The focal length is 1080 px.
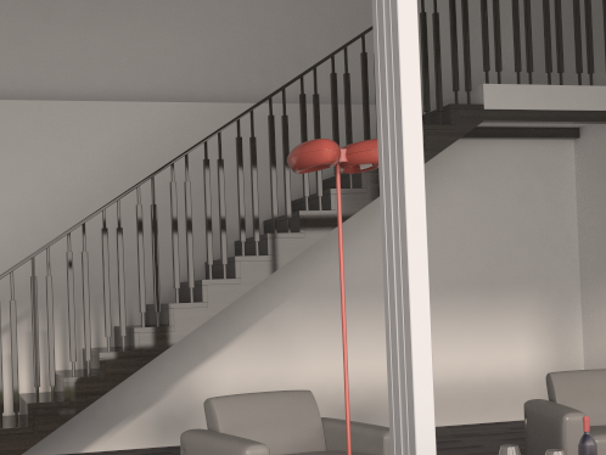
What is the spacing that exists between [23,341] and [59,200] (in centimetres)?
123

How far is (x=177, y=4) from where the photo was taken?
34.7 feet

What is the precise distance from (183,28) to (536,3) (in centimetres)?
366

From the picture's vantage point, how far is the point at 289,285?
9.68m

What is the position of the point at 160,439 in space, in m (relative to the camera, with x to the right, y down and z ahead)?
(-1.23, 1.83, 9.19)

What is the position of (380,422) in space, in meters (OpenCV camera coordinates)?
(0.71, 1.79, 9.86)

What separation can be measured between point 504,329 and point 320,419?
465cm

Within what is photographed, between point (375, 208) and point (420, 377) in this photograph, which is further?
point (375, 208)

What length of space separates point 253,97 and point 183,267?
221 cm

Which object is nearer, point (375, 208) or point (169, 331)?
point (169, 331)

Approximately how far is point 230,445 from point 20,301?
416 cm

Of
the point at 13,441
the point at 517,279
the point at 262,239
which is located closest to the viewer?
the point at 13,441

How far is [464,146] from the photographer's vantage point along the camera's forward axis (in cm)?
1035

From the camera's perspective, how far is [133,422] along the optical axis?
29.9 ft

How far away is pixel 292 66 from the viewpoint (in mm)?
10920

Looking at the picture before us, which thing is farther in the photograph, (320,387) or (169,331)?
(320,387)

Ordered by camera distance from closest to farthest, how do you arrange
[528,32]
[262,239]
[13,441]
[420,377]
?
[420,377] < [13,441] < [262,239] < [528,32]

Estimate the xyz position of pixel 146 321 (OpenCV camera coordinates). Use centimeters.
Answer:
(-134, 81, 917)

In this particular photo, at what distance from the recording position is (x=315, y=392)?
9683 millimetres

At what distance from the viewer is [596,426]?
6519 mm

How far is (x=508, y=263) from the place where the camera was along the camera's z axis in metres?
10.4

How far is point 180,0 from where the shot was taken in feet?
34.8

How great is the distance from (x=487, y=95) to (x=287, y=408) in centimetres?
429
